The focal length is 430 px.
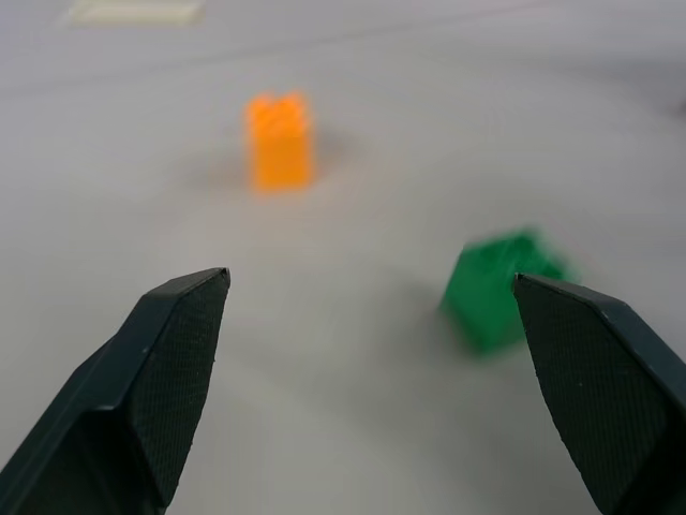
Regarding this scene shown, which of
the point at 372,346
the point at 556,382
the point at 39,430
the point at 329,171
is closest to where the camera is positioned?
the point at 39,430

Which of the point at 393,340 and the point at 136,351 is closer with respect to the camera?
the point at 136,351

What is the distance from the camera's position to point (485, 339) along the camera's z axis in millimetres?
145

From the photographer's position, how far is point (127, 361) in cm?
6.1

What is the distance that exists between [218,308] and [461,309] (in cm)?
9.5

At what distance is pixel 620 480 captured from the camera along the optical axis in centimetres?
6.5

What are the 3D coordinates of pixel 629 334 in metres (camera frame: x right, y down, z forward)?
(0.046, 0.012, 0.067)

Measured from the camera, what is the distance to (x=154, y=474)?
6.3 cm

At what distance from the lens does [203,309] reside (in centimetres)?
8.3

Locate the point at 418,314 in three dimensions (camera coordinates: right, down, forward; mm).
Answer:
(28, 21, 159)

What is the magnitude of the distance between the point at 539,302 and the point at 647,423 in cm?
3.3

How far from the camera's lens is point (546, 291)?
0.088m

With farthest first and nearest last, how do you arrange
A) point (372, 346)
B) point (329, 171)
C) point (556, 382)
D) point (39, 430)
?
point (329, 171), point (372, 346), point (556, 382), point (39, 430)

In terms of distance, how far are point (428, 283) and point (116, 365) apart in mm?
127

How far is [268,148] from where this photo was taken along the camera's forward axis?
0.684 feet

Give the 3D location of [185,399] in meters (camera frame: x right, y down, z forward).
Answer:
(-0.028, 0.025, 0.074)

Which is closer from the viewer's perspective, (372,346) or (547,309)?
(547,309)

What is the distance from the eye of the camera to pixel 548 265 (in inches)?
5.72

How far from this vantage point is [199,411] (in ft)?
0.268

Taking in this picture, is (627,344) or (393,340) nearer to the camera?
(627,344)

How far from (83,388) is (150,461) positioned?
1.5 cm

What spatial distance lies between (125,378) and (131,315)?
15 mm
